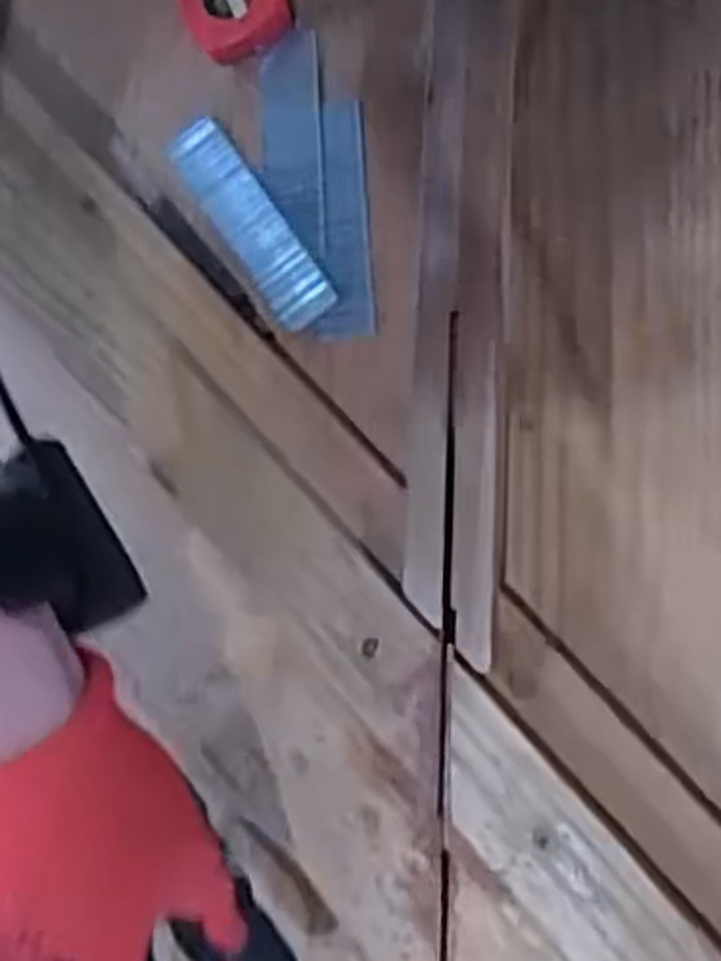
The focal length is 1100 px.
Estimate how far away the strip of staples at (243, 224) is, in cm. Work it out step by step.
Opposite edges: (185, 127), (315, 323)
Real span ≈ 10.8 cm
Apparent span = sqrt((315 - 185)^2 + (323 - 127)^2) = 235 px
Depth = focal length * real span / apparent span = 1100 * 10.8 / 235 = 50.6 cm
